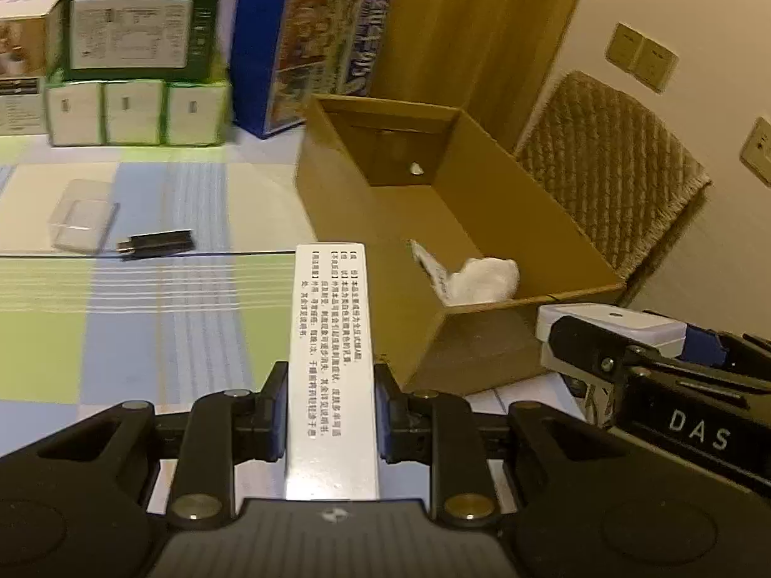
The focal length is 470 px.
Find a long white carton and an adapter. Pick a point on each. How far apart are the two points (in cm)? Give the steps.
Long white carton: at (334, 338), depth ≈ 14.4 cm
Adapter: at (611, 326), depth ≈ 16.3 cm
Gap across the image ≈ 11.2 cm
Depth gap = 16.3 − 14.4 = 1.9 cm
Straight-line distance = √(gap across the image² + depth gap²) = √(11.2² + 1.9²) = 11.4 cm
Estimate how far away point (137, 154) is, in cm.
57.6
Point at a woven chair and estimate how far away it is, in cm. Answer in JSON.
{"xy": [615, 176], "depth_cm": 77.5}
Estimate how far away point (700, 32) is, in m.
0.586
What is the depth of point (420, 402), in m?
0.105
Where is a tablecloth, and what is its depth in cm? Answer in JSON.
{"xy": [34, 326], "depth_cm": 35.5}
